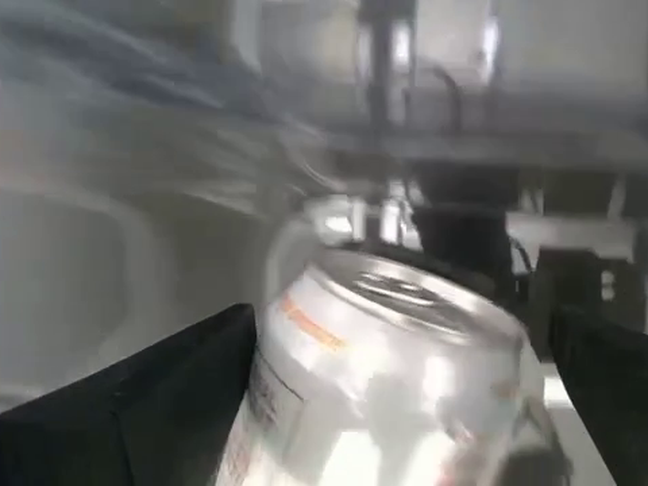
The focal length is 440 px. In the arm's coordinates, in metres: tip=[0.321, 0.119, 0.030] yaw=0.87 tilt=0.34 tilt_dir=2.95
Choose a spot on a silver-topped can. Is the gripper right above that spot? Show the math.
Silver-topped can: pixel (382, 371)
Going straight down, the gripper lands at: (412, 324)
Gap right in the image ≈ -0.004 m
Gap up in the image ≈ -0.005 m
Image right, in the arm's axes = (cos(yaw), sin(yaw)) = (cos(0.87), sin(0.87)) = (0.645, 0.764)
Image up, in the arm's axes = (-sin(yaw), cos(yaw)) = (-0.764, 0.645)
Move = gap right * image right + gap up * image up = -0.004 * (0.645, 0.764) + (-0.005) * (-0.764, 0.645) = (0.001, -0.006) m
New position = tip + move = (0.321, 0.119) + (0.001, -0.006) = (0.322, 0.113) m
Length of the move = sqrt(0.001^2 + (-0.006)^2) = 0.006 m
Lined up (within 0.02 m)? 0.006 < 0.02, so yes
